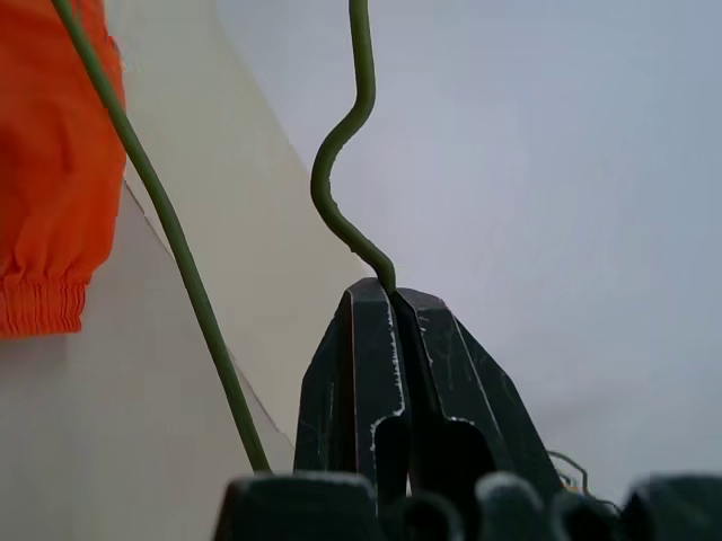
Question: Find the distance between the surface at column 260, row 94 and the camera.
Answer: 690mm

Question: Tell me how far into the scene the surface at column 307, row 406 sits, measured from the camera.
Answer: 62mm

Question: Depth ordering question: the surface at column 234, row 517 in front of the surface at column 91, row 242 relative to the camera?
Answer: yes

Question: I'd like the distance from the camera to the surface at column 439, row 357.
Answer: 66mm

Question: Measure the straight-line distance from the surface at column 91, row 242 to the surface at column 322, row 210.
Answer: 218mm

